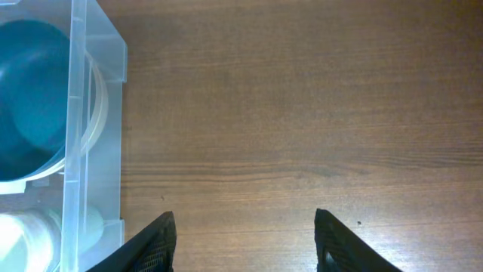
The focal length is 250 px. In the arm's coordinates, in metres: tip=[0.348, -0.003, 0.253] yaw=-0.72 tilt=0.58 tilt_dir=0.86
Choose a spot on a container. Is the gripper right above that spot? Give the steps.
Container: pixel (69, 190)
Where the gripper would land: (241, 186)
Error right in the picture ≈ -0.158 m
Error up in the picture ≈ 0.004 m
Picture right, in the arm's axes = (cos(yaw), sin(yaw)) = (cos(-0.72), sin(-0.72)) = (0.752, -0.659)
Picture up, in the arm's axes = (-sin(yaw), cos(yaw)) = (0.659, 0.752)
Move = error right · picture right + error up · picture up = -0.158 · (0.752, -0.659) + 0.004 · (0.659, 0.752) = (-0.116, 0.107) m
Goal = tip + move = (0.348, -0.003) + (-0.116, 0.107) = (0.232, 0.104) m
Length of the move = √((-0.116)² + 0.107²) = 0.158 m
Lined up (within 0.02 m)? 0.158 ≥ 0.02, so no
